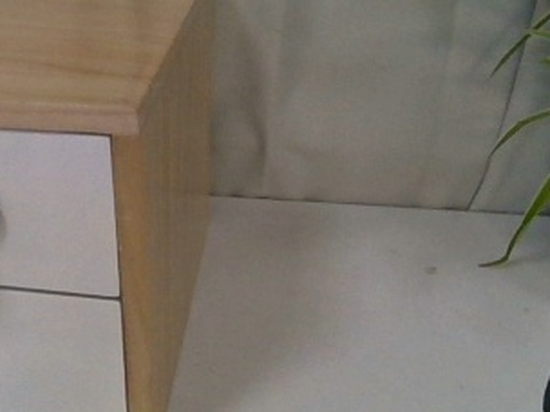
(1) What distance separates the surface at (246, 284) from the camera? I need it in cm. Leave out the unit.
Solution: 52.9
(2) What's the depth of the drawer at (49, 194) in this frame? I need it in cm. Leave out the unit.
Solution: 28.9
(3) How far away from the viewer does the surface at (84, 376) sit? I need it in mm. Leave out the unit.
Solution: 342
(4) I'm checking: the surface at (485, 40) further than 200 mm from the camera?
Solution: Yes
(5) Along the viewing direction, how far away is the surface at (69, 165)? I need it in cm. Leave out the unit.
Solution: 28.2
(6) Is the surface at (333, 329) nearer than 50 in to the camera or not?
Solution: Yes
